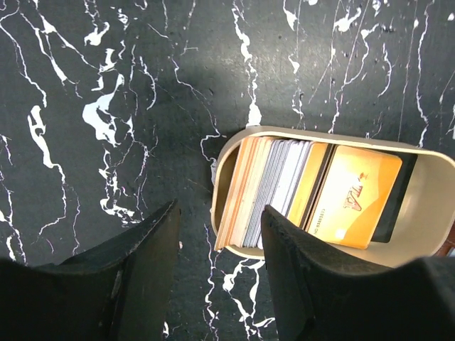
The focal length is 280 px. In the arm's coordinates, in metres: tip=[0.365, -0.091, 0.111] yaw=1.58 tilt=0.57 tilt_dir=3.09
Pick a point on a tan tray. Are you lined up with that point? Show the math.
Tan tray: pixel (425, 219)
Where the gripper would land: (217, 177)
Offset right in the image: about 0.180 m
Offset up in the image: about -0.047 m
Image right, in the arm's axes = (cos(yaw), sin(yaw)) = (cos(1.58), sin(1.58)) = (-0.009, 1.000)
Image up, in the arm's axes = (-sin(yaw), cos(yaw)) = (-1.000, -0.009)
Move = offset right * image right + offset up * image up = 0.180 * (-0.009, 1.000) + (-0.047) * (-1.000, -0.009) = (0.045, 0.180) m
Goal = tip + move = (0.365, -0.091) + (0.045, 0.180) = (0.410, 0.089) m
Distance to move = sqrt(0.045^2 + 0.180^2) = 0.186 m
Lined up (within 0.02 m)? 0.186 >= 0.02, so no
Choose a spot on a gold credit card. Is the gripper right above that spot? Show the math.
Gold credit card: pixel (360, 175)
Where the gripper would land: (217, 177)
Offset right in the image: about 0.117 m
Offset up in the image: about -0.006 m
Image right, in the arm's axes = (cos(yaw), sin(yaw)) = (cos(1.58), sin(1.58)) = (-0.009, 1.000)
Image up, in the arm's axes = (-sin(yaw), cos(yaw)) = (-1.000, -0.009)
Move = offset right * image right + offset up * image up = 0.117 * (-0.009, 1.000) + (-0.006) * (-1.000, -0.009) = (0.005, 0.117) m
Goal = tip + move = (0.365, -0.091) + (0.005, 0.117) = (0.370, 0.026) m
Distance to move = sqrt(0.005^2 + 0.117^2) = 0.117 m
Lined up (within 0.02 m)? 0.117 >= 0.02, so no
